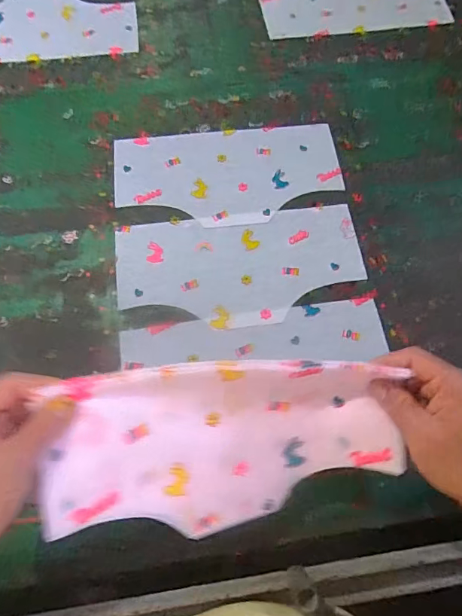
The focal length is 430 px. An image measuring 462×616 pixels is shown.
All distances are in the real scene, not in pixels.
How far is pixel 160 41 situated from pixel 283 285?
453 mm

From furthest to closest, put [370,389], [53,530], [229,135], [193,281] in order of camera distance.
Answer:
1. [229,135]
2. [193,281]
3. [370,389]
4. [53,530]

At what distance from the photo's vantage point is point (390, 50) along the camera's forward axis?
0.676 m

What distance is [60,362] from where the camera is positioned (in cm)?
48.4

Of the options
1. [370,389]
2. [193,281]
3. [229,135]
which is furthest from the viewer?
[229,135]

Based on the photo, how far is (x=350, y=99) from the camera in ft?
2.075

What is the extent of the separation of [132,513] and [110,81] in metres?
0.596

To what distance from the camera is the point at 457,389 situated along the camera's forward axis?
0.340m

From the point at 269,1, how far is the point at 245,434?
0.699 metres

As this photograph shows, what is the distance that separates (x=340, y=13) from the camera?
70.7cm

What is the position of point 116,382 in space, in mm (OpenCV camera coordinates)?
(-89, 58, 332)

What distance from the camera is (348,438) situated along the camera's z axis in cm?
38.9

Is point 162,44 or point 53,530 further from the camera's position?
point 162,44

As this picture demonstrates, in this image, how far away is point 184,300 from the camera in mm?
520

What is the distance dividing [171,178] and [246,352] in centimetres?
26.1

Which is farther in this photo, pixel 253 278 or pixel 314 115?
pixel 314 115

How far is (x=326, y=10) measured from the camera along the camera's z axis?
2.319 ft

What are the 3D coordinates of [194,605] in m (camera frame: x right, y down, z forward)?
(-0.033, 0.270, 0.389)

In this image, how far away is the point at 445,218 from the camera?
567 mm

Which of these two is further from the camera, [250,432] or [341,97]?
[341,97]

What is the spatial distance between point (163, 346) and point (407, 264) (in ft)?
1.057

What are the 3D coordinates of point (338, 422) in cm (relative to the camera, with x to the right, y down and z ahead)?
(9.9, 10.5, 39.0)
